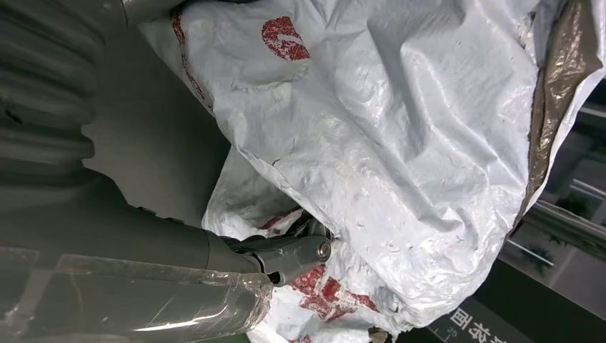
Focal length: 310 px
Q1. Report the depth value at the point at (146, 98). In cm, please.
A1. 24.9 cm.

Q2. Check whether the distance from the camera to the point at (174, 95) exceeds 50 cm. True or false?
A2. False.

Q3. What's the z-distance of the point at (156, 180) from the camera? In cm, please.
A3. 28.0 cm.

Q4. What depth would a depth sensor at the camera report for the point at (515, 316)? In cm, please.
A4. 24.9 cm.

Q5. dist the point at (515, 316) to the point at (201, 114)? In cm, please.
A5. 31.9 cm.

Q6. How far does the camera sit from the point at (201, 114)? In cm, please.
A6. 28.5 cm.

Q7. distance from camera to the point at (171, 105)? In cm, please.
A7. 26.4 cm.

